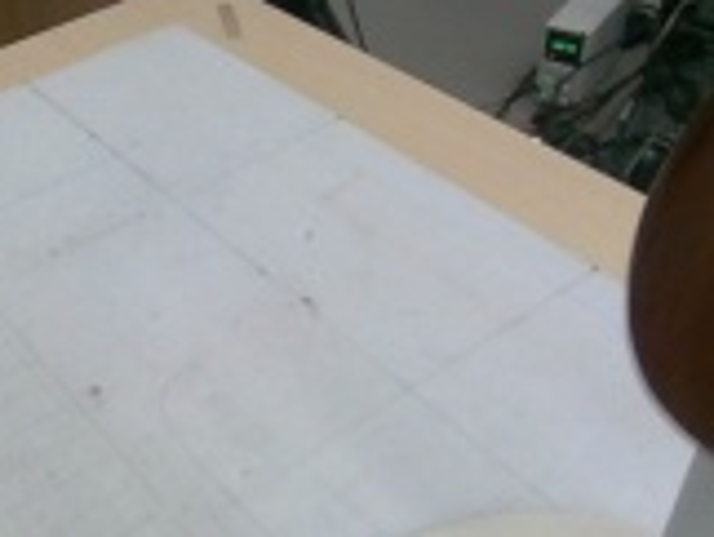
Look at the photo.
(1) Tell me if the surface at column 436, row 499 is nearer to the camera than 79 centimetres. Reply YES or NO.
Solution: YES.
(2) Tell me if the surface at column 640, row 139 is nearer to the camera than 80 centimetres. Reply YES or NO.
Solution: NO.
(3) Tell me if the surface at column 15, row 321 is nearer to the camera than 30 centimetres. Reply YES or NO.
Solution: NO.
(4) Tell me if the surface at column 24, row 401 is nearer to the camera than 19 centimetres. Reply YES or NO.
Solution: NO.
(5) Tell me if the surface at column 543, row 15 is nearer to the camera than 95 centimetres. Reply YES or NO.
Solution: NO.
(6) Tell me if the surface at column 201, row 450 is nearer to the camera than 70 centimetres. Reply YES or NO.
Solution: YES.
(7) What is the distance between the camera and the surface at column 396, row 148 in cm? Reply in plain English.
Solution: The camera's distance to the surface at column 396, row 148 comes out to 62.9 centimetres.
